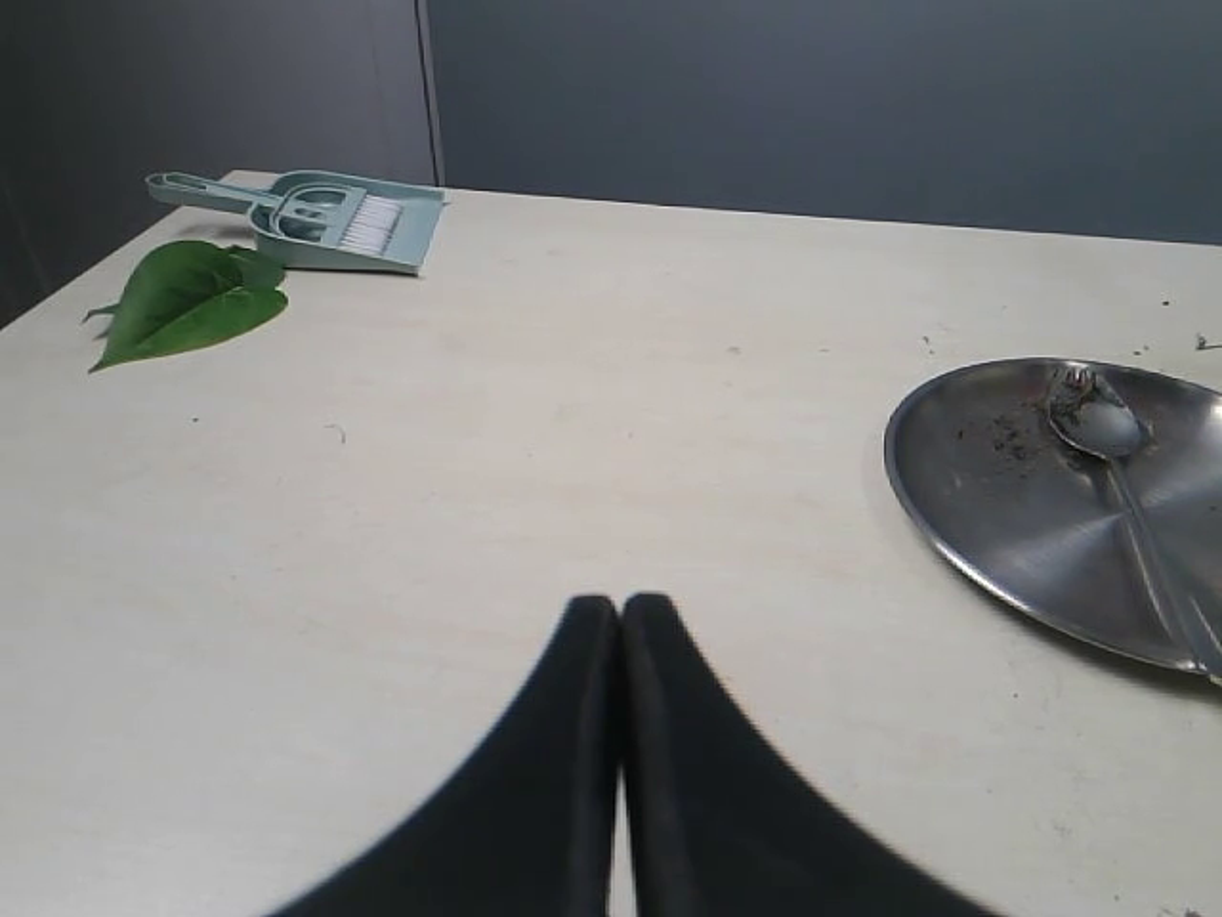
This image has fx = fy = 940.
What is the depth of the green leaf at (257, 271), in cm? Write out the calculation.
Real span ≈ 3.1 cm
Endpoints: (233, 259), (279, 282)
Span in the image = √((279 − 233)² + (282 − 259)²) = 51 px
Distance = focal length × real span / span in the image = 940 × 3.1 / 51 = 57.1 cm
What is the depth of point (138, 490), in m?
0.416
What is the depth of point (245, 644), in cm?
34.3
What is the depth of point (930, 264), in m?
0.614
